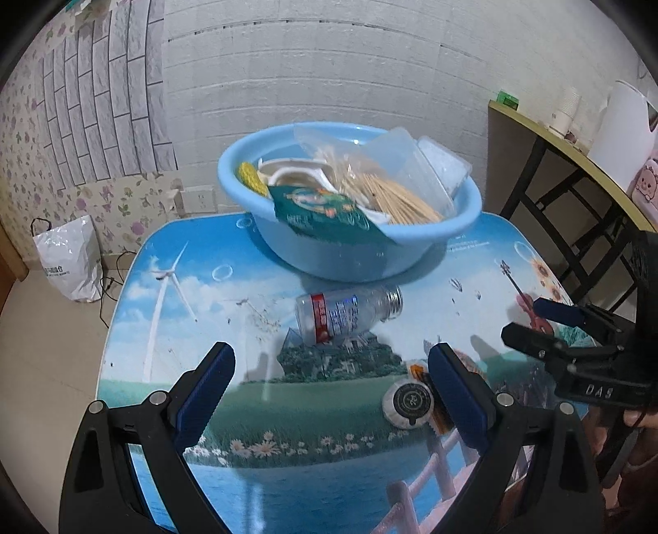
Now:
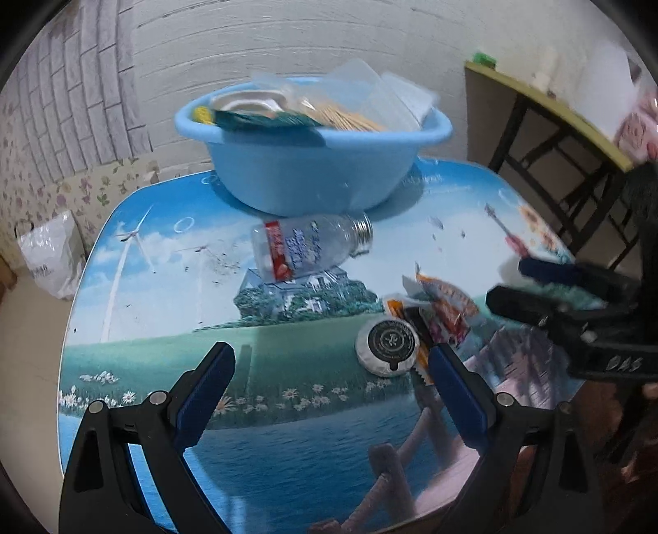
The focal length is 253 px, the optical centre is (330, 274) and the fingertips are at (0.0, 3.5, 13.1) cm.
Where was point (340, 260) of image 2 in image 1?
[372, 324]
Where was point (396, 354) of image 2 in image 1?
[415, 412]
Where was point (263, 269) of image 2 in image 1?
[305, 332]
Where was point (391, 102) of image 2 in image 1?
[426, 173]
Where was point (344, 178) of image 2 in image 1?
[381, 249]
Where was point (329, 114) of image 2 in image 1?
[371, 186]
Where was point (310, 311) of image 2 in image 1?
[345, 372]
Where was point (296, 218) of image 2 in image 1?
[338, 291]
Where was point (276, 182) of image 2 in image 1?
[320, 252]
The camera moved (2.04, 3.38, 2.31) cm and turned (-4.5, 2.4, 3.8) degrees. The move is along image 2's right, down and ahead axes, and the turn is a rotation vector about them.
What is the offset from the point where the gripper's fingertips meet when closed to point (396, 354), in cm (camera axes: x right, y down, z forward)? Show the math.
Same point in image 1: (415, 412)
Lens distortion: too large to triangulate
Depth by eye ≈ 13.4 cm
Right of the camera ≈ 3.7 cm
Down from the camera ≈ 4.5 cm
Offset = (right, down, depth) - fingertips = (3.7, 4.5, 13.4) - (0.0, 3.5, 13.1) = (3.7, 1.0, 0.3) cm
Between the fingers? maybe
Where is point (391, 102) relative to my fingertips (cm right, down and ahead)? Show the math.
Same point in image 1: (426, 173)
Lens distortion: too large to triangulate
Depth by eye ≈ 17.7 cm
Right of the camera ≈ 5.3 cm
Down from the camera ≈ -14.8 cm
Offset = (right, down, depth) - fingertips = (5.3, -14.8, 17.7) - (0.0, 3.5, 13.1) = (5.3, -18.3, 4.6) cm
Between the fingers? no
